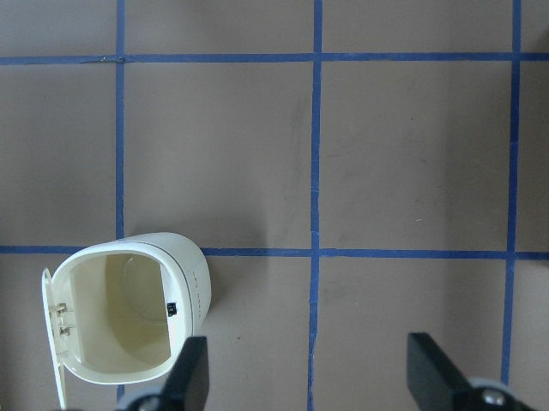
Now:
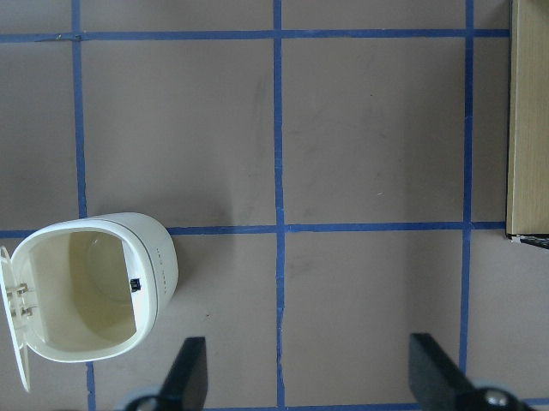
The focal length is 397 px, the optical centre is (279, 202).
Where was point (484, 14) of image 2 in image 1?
[531, 37]
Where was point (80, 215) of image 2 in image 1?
[117, 233]
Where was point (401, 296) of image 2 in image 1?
[439, 327]
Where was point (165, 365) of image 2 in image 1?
hidden
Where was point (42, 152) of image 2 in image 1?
[83, 171]
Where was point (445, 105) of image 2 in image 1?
[489, 130]
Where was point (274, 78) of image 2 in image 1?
[312, 101]
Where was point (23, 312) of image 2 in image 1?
[61, 331]
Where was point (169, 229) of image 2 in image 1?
[203, 249]
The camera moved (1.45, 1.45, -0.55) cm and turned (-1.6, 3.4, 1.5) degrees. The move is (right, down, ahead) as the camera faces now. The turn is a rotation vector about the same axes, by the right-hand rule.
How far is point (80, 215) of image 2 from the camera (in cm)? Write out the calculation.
Match in image 1: (117, 233)
Lens distortion: small
Without the rotation = (117, 233) rotated by (1.6, -3.4, -1.5) degrees = (90, 227)
Parallax in y = 227 - 215 = 12 px
Pixels from centre = 227 - 202 = 25 px
Depth = (focal length · move down - pixels from centre · move ahead) / parallax = (397 · 1.45 - 25 · (-0.55)) / 12 = (575.65 - (-13.75)) / 12 = 589.4 / 12 = 49.1 cm
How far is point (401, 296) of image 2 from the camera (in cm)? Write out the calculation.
Match in image 1: (439, 327)
Lens distortion: small
Without the rotation = (439, 327) rotated by (1.6, -3.4, -1.5) degrees = (414, 309)
Parallax in x = 414 - 401 = 13 px
Pixels from centre = 414 - 279 = 135 px
Depth = (focal length · move right - pixels from centre · move ahead) / parallax = (397 · 1.45 - 135 · (-0.55)) / 13 = (575.65 - (-74.25)) / 13 = 649.9 / 13 = 50.0 cm
